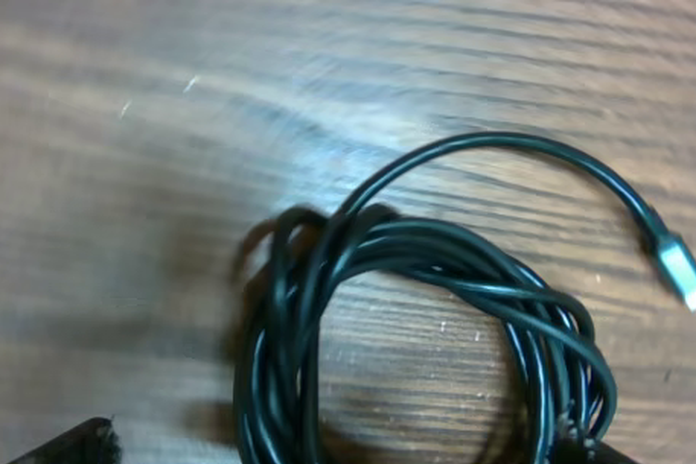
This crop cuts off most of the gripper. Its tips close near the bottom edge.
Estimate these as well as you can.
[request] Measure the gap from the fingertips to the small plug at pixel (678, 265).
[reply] 14.5 centimetres.
